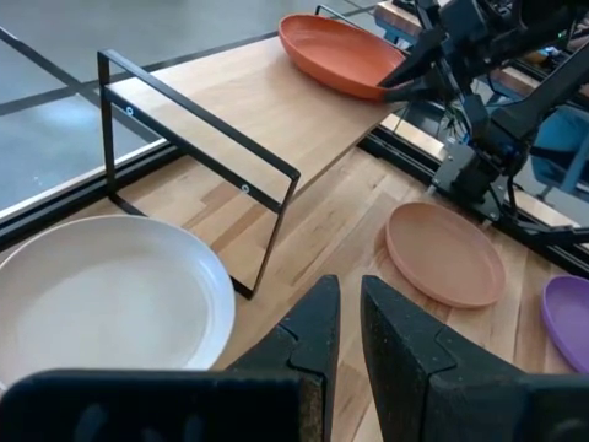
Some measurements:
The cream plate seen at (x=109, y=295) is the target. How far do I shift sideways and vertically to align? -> 8 inches to the left / 5 inches down
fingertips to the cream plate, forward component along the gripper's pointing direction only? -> about 9 inches
